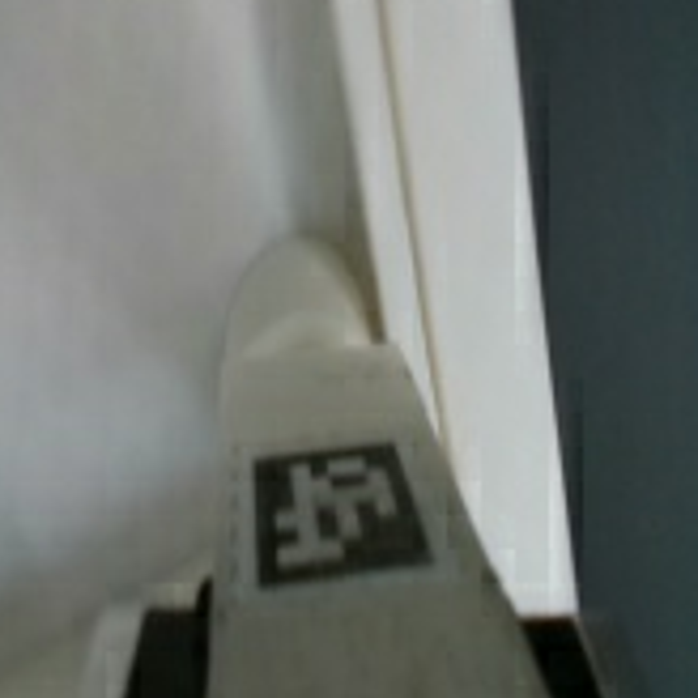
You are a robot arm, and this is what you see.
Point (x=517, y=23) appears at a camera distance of 14.7 cm.
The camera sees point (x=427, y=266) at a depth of 12.6 cm.
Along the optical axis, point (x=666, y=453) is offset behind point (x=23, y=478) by 2.5 cm.
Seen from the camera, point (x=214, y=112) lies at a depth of 14.0 cm.
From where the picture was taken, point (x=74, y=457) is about 15.3 cm away.
